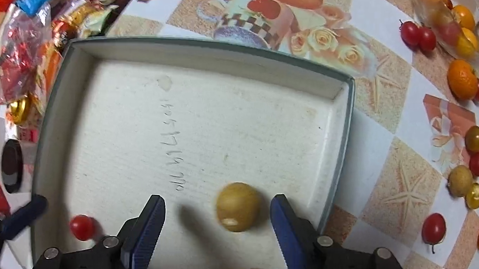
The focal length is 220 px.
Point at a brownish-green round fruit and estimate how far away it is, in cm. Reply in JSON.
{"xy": [238, 202], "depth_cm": 11.6}
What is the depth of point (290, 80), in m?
0.121
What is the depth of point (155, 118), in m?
0.147
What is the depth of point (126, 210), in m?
0.145
